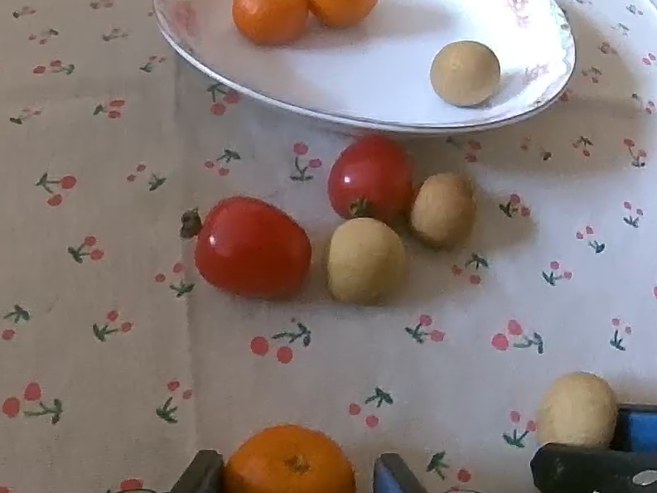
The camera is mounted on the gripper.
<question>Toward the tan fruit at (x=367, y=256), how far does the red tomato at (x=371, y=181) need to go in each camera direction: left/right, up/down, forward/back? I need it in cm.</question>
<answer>0.3 cm left, then 2.6 cm down, then 1.3 cm back</answer>
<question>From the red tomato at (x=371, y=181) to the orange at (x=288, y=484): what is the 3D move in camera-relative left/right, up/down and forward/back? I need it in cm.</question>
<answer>2.6 cm left, then 8.3 cm down, then 6.2 cm back</answer>
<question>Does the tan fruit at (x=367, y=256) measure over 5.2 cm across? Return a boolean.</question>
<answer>False</answer>
